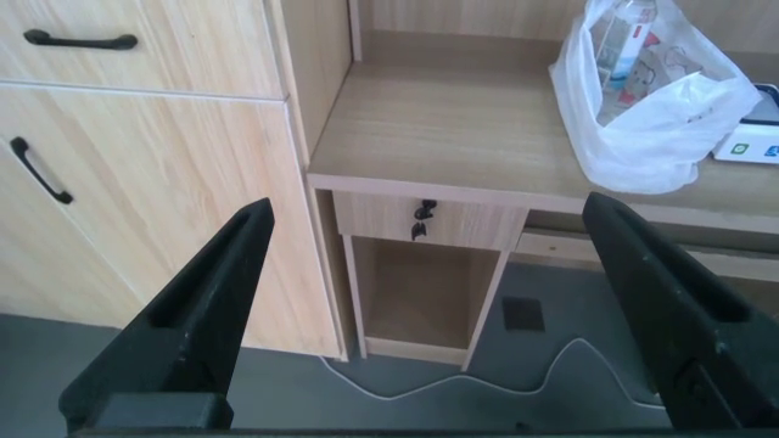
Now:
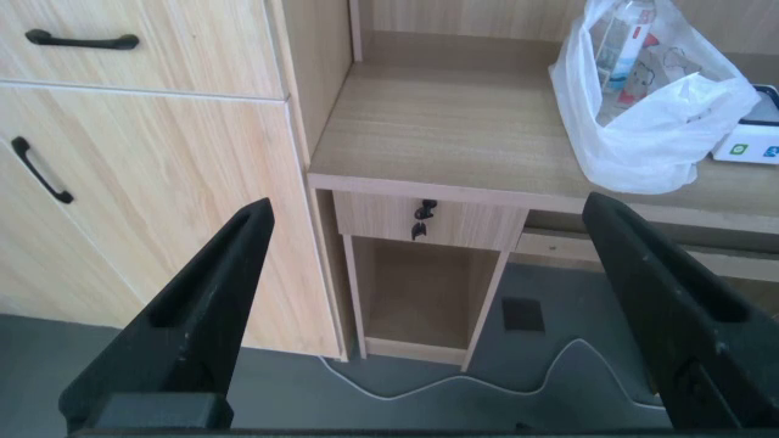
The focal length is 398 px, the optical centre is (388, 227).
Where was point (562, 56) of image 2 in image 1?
[563, 55]
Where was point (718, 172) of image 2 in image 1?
[719, 171]
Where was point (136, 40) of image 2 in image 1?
[135, 40]
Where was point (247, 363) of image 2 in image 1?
[248, 362]
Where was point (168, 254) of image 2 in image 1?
[168, 255]
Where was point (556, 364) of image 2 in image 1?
[557, 364]
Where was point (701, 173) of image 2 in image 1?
[702, 173]
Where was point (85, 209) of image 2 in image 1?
[85, 210]
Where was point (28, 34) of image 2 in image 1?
[27, 34]
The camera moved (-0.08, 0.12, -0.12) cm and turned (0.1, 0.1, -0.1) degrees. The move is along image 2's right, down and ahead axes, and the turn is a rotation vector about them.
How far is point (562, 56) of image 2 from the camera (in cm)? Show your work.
In image 1: (563, 55)
Lens distortion: small
Corrected for the turn = (563, 55) rotated by (-0.1, -0.1, 0.1) degrees = (562, 56)
Disparity in x = 562 − 562 = 0 px, too small to triangulate
Depth by eye ≈ 57.6 cm
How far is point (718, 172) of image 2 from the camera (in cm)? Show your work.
In image 1: (719, 171)
Lens distortion: small
Corrected for the turn = (719, 171) rotated by (-0.1, -0.1, 0.1) degrees = (718, 172)
Disparity in x = 718 − 718 = 0 px, too small to triangulate
Depth by eye ≈ 52.3 cm
